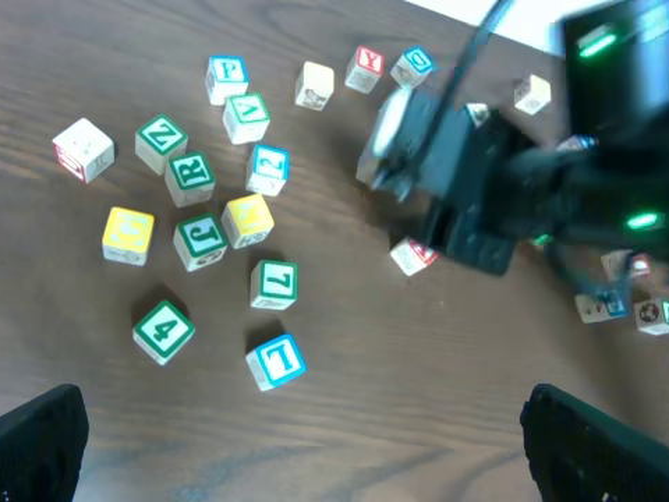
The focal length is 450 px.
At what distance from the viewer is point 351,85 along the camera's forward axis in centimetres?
49.0

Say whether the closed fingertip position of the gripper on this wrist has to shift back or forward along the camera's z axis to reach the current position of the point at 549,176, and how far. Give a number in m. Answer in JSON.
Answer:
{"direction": "forward", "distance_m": 0.162}

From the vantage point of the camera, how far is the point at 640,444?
71 mm

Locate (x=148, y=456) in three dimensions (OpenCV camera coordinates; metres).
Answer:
(-0.126, 0.139, 0.295)

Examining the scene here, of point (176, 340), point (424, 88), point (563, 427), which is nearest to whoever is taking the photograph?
point (563, 427)

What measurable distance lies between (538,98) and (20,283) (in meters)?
0.584

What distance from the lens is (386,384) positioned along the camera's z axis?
0.384 meters

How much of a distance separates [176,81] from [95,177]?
0.411ft

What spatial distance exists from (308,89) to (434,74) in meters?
0.197

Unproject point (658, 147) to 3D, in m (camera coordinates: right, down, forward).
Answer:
(0.145, -0.047, 0.213)

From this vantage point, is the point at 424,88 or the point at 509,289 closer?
the point at 509,289

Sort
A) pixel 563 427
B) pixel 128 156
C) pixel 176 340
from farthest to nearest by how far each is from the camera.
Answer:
pixel 128 156
pixel 176 340
pixel 563 427

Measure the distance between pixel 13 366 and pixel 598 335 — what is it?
1.774 feet

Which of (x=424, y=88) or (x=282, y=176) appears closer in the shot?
(x=282, y=176)

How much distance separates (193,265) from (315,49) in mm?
290

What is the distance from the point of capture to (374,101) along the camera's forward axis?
1.638 ft

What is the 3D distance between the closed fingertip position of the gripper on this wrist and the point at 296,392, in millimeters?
268

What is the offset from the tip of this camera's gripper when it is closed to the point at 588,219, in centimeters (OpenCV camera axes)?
(14.0, -5.0, 14.9)

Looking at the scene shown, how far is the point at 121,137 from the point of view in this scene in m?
0.369

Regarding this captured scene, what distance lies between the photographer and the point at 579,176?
0.799ft

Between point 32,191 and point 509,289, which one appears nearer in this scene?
point 32,191

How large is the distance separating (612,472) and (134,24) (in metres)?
0.483

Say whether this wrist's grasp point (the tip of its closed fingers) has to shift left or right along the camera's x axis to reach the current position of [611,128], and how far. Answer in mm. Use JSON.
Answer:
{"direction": "right", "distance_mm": 135}

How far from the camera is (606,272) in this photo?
21.41 inches

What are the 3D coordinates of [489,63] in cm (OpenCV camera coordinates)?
(20.2, -24.5, 60.6)

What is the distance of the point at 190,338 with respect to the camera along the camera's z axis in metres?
0.333

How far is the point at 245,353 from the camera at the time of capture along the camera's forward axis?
346mm
